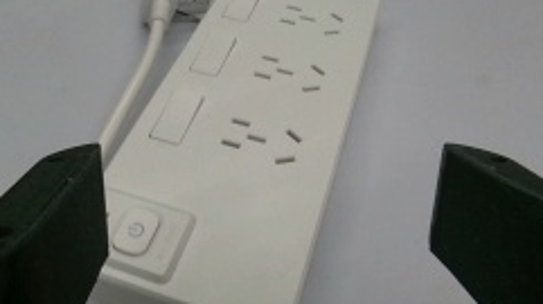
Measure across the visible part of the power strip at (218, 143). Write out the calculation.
Physical size ≈ 8.5 cm
Opposite edges: (137, 121), (332, 175)
Size in the image = √((332 - 137)² + (175 - 121)²) = 202 px
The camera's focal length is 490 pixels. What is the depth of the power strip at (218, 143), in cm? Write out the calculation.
Distance = focal length × physical size / size in the image = 490 × 8.5 / 202 = 20.6 cm
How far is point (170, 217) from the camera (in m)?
0.18
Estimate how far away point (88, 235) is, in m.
0.09
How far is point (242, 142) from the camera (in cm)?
20.3
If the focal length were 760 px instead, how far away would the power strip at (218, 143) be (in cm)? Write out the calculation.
Distance = focal length × physical size / size in the image = 760 × 8.5 / 202 = 32.0 cm
